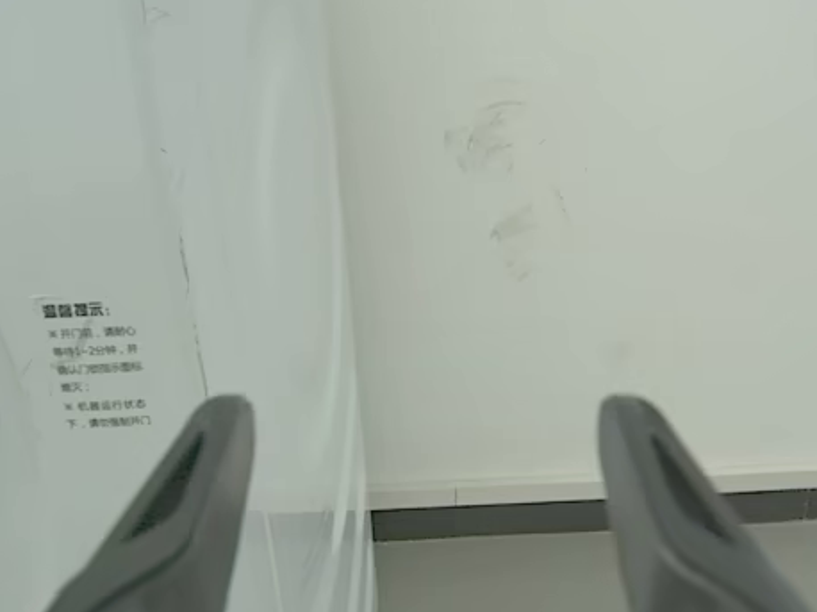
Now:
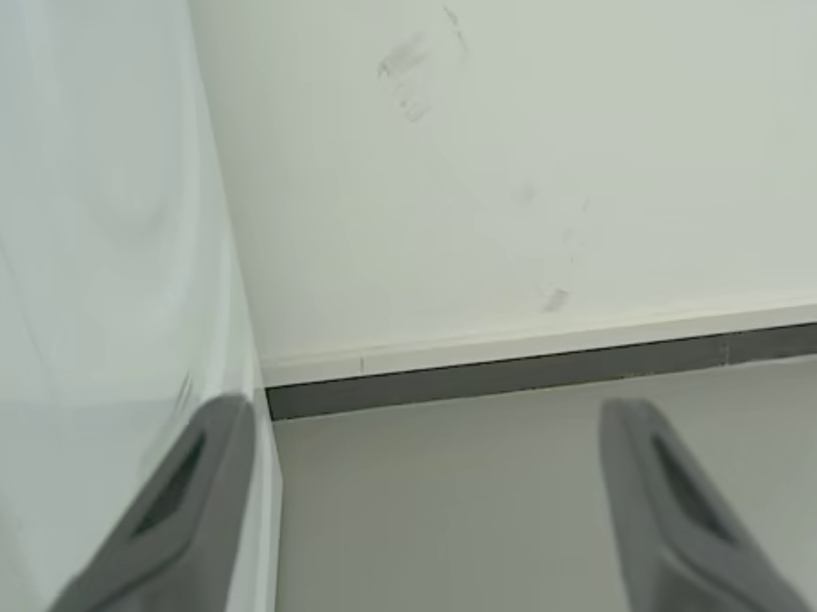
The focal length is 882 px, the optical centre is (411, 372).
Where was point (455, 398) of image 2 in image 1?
[542, 532]
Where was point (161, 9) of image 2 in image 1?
[325, 190]
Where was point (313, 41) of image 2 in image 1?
[437, 210]
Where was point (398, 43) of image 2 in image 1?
[512, 214]
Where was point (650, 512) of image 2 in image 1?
on the gripper
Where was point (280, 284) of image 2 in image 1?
[389, 416]
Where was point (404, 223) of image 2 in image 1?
[505, 369]
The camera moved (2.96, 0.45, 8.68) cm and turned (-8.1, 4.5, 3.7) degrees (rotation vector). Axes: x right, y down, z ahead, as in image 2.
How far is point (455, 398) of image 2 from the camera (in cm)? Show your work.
Match in image 1: (542, 532)
Lens distortion: small
With the camera's turn undone = (542, 532) rotated by (8.1, -4.5, -3.7) degrees = (476, 398)
Disparity in x = 476 - 455 = 21 px
Pixels from centre = 476 - 411 = 65 px
Depth = (focal length · move right - pixels from centre · move ahead) / disparity = (882 · 2.96 - 65 · 8.68) / 21 = (2610.72 - 564.2) / 21 = 2046.52 / 21 = 97.5 cm
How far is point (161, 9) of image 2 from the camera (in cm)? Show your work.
Match in image 1: (325, 190)
Lens distortion: small
With the camera's turn undone = (325, 190) rotated by (8.1, -4.5, -3.7) degrees = (233, 61)
Disparity in x = 233 - 161 = 72 px
Pixels from centre = 233 - 411 = -178 px
Depth = (focal length · move right - pixels from centre · move ahead) / disparity = (882 · 2.96 - (-178) · 8.68) / 72 = (2610.72 - (-1545.04)) / 72 = 4155.76 / 72 = 57.7 cm
